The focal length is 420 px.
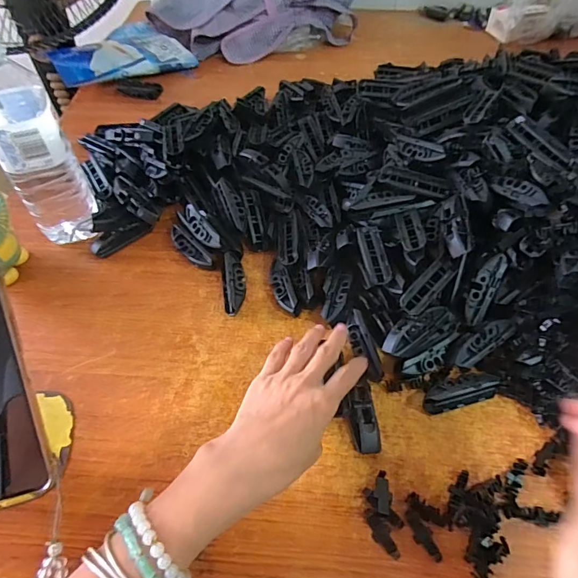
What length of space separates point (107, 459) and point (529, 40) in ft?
2.985

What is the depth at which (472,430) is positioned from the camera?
358 millimetres

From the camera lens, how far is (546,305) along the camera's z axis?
37.5cm

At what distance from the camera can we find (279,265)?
1.441ft

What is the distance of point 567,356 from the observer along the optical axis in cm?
36.2

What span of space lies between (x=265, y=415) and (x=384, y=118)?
41.4 cm

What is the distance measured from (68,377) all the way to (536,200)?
44.8 centimetres

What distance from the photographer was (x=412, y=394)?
374 mm

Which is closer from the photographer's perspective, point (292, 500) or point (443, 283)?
point (292, 500)

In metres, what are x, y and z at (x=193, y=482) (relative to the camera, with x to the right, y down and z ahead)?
(-0.060, 0.122, 0.263)

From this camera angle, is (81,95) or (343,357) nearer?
(343,357)

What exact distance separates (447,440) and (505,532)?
72 millimetres

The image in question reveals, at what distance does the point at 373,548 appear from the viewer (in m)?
0.305

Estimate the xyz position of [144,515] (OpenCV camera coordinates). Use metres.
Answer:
(-0.089, 0.139, 0.257)

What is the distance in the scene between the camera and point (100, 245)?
460mm

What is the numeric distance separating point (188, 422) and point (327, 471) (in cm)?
12.3

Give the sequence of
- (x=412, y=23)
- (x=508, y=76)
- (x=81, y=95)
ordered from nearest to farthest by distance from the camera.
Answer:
(x=508, y=76), (x=81, y=95), (x=412, y=23)

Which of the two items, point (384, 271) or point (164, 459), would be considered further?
point (384, 271)

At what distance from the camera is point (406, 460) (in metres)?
0.342

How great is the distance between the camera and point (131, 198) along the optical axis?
469mm

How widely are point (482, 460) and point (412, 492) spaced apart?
6.7 centimetres

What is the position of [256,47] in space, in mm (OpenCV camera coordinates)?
(-57, -428, 739)

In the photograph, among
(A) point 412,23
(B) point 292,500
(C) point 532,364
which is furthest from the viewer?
(A) point 412,23
